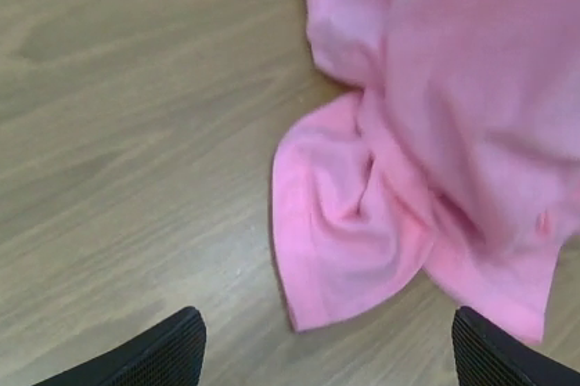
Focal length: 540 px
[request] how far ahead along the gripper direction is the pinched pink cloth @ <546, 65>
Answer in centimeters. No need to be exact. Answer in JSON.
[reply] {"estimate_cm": 18}
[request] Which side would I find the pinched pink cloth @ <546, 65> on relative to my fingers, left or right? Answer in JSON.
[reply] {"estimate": "right"}
